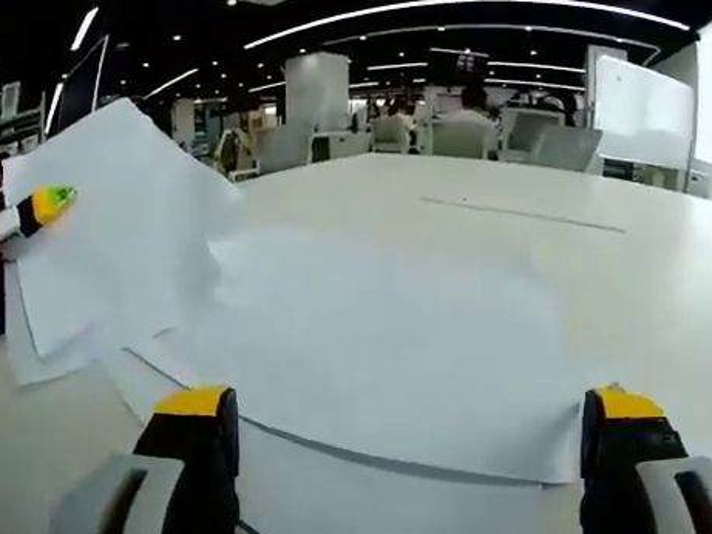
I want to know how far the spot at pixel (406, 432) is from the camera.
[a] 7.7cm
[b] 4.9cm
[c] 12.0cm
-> [c]
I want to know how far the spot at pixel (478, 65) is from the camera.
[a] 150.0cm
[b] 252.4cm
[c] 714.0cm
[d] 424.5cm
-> [b]
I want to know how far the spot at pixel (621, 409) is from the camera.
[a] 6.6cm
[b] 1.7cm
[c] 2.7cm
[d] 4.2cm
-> [a]
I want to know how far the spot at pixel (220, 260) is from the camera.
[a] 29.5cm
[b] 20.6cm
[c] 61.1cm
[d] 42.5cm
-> [a]
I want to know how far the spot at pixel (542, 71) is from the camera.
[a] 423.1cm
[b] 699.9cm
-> [a]
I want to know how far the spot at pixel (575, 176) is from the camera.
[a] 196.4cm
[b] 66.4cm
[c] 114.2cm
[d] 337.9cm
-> [b]
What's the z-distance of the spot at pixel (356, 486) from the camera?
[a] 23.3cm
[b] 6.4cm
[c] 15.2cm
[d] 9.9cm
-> [d]
